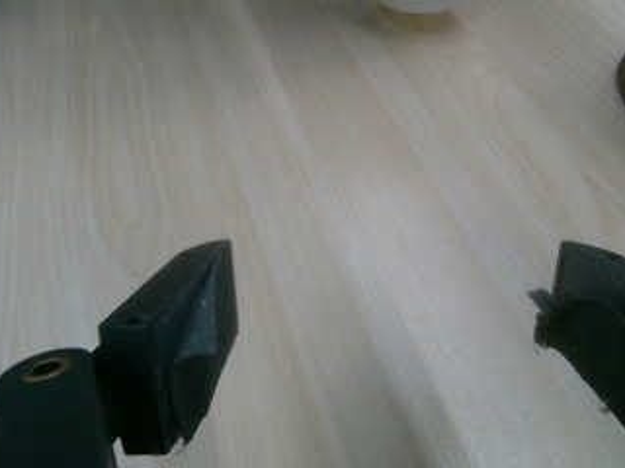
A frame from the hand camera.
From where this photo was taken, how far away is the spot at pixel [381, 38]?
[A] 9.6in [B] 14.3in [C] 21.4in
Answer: [A]
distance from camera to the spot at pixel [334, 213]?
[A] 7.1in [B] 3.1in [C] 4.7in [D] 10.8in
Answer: [A]
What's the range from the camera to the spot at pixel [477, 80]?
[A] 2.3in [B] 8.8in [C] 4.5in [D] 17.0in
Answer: [B]
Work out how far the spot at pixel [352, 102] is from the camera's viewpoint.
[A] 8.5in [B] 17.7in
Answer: [A]
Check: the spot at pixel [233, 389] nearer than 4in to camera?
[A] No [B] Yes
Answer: [A]
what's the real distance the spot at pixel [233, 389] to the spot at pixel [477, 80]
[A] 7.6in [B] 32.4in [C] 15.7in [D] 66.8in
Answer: [A]
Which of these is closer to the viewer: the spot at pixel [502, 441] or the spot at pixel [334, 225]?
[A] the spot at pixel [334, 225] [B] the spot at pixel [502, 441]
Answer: [B]
